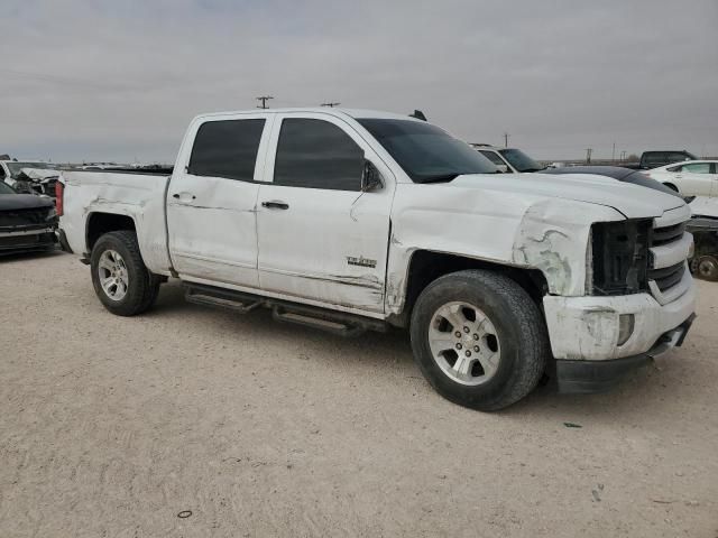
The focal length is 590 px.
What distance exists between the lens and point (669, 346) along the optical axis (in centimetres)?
369

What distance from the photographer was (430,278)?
4.24 m

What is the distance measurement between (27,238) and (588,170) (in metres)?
9.47

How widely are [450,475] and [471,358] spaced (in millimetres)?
919

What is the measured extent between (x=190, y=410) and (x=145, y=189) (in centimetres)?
255

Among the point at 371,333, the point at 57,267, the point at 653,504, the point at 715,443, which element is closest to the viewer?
the point at 653,504

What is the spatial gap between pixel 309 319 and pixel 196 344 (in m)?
1.26

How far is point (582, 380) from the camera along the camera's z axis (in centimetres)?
344

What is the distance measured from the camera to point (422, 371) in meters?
4.04

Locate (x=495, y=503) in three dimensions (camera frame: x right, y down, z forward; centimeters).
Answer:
(65, 113, 285)

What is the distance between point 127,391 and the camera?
4145 millimetres

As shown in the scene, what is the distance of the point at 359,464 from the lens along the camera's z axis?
3.20 m

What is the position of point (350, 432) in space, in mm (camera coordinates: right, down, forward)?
(-51, 982, 3572)

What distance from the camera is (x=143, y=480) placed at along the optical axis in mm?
3023

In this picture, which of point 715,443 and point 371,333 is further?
point 371,333

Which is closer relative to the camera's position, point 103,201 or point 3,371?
point 3,371

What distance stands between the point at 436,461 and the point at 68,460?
1.99 meters

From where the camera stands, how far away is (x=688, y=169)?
16.8 metres

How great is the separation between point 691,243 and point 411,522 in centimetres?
299

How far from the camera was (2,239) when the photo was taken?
32.0 ft

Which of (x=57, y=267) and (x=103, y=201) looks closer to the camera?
(x=103, y=201)

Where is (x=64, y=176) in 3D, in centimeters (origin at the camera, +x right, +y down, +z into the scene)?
(-318, -100, 641)

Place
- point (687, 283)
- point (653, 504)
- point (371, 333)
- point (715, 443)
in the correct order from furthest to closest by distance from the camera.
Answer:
point (371, 333) → point (687, 283) → point (715, 443) → point (653, 504)
